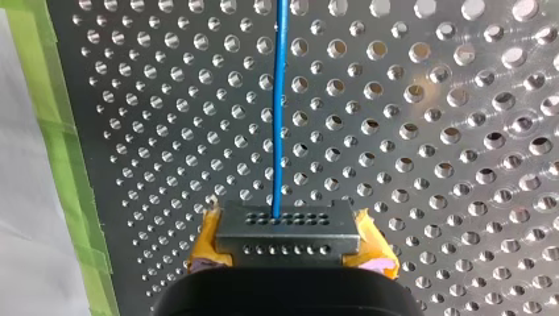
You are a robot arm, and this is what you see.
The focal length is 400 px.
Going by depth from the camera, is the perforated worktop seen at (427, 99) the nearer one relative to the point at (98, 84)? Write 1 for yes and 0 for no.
1
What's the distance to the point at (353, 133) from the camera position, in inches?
Looks like 8.7 inches.
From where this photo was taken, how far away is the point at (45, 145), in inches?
Somewhere near 12.8 inches.
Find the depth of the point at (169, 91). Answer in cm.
Roughly 25.7 centimeters.
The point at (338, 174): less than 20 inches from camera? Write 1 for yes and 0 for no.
1
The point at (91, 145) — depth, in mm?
I'd say 305 millimeters.
